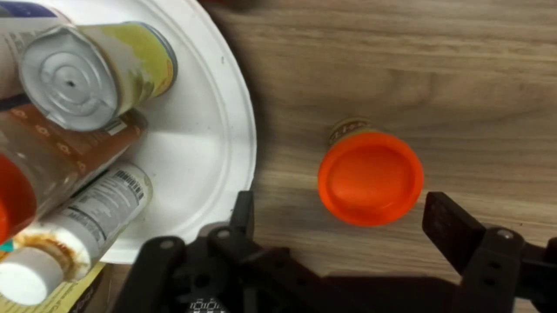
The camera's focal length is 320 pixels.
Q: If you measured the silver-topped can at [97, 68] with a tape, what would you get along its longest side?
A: close to 7.5 centimetres
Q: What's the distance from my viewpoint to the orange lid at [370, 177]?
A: The orange lid at [370, 177] sits about 16.0 centimetres away.
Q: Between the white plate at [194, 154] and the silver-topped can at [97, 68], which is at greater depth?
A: It's the white plate.
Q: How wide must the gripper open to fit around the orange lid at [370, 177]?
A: Around 5.2 centimetres, I'd say.
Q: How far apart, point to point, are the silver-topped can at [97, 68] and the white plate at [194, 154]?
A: My estimate is 9.3 centimetres.
